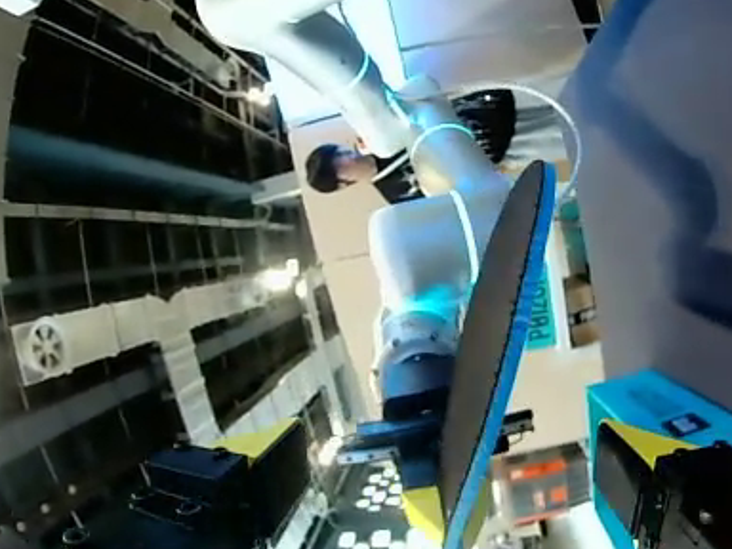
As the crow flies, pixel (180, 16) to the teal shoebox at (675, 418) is 22.7 feet.
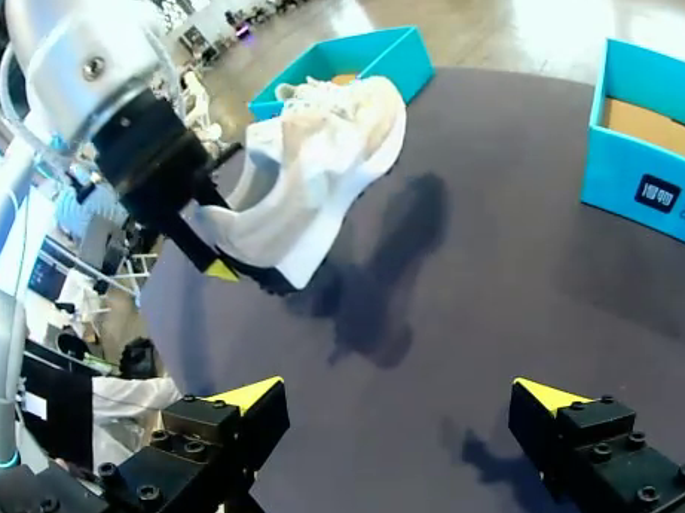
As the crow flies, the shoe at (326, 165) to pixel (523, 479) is 1.3 feet.
